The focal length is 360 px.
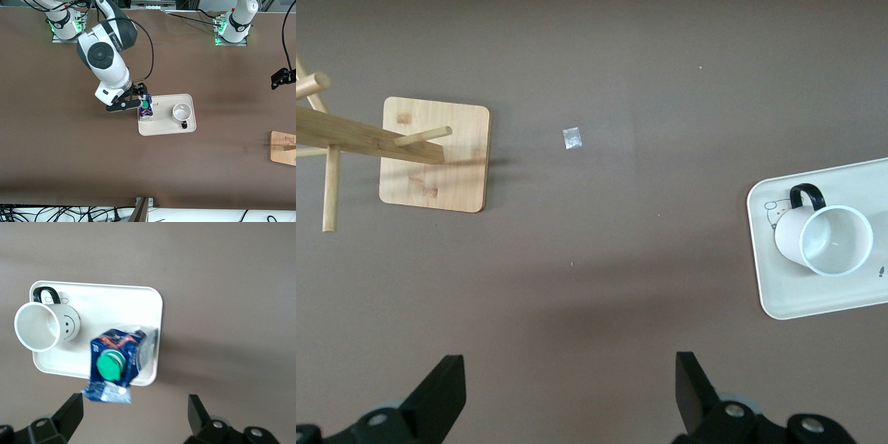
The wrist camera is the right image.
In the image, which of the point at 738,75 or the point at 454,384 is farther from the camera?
the point at 738,75

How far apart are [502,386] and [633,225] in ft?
1.08

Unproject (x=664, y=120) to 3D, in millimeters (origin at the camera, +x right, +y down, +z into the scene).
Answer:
(103, -156, 529)

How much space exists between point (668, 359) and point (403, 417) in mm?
506

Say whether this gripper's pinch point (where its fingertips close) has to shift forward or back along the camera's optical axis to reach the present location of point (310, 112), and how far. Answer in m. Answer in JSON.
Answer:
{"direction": "forward", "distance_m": 0.124}

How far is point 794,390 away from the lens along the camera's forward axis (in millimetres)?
557

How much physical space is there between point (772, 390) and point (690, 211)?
1.021 ft

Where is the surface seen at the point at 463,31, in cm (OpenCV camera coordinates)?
(-19.3, -28.6, 52.4)

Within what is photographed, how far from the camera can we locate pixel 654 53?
20.49 inches

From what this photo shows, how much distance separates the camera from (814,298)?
545 mm

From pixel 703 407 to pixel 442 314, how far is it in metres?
0.53

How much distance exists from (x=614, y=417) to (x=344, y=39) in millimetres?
707

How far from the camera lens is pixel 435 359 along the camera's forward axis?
0.56 meters

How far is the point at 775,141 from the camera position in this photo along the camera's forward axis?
0.53 meters

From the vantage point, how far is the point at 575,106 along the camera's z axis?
0.53 meters

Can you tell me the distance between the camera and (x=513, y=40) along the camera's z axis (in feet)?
1.72

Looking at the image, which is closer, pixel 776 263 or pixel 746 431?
pixel 746 431

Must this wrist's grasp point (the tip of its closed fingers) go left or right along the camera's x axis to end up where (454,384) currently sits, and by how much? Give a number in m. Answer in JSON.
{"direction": "left", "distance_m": 0.045}

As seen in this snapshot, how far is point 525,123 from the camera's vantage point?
1.749ft

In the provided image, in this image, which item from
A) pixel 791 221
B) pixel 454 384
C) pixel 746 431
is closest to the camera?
pixel 746 431

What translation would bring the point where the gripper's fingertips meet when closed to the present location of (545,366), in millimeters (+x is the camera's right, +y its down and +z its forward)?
(-68, 158, 398)

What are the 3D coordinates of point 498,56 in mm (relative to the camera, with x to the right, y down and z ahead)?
(-141, -251, 525)

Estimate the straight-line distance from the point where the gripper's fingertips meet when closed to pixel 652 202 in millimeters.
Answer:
400

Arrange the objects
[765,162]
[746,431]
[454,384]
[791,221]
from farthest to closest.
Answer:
[765,162] → [791,221] → [454,384] → [746,431]

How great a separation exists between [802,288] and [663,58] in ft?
1.33

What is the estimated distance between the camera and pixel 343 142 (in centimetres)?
32.7
